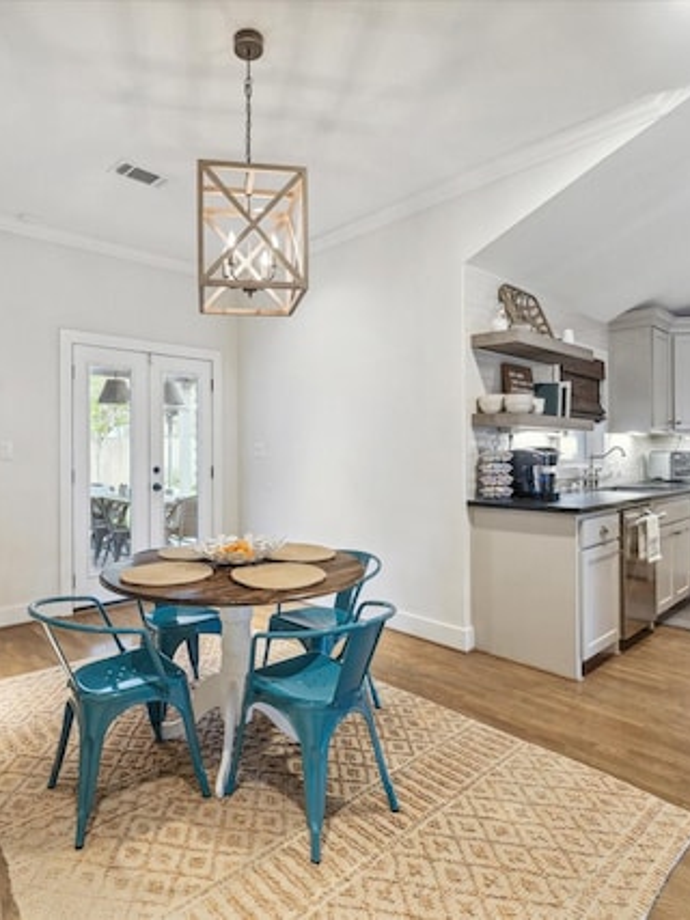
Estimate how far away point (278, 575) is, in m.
2.123
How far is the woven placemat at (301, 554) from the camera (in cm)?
253.7
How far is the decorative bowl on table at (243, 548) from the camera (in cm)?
245.3
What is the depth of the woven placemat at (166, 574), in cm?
217.6
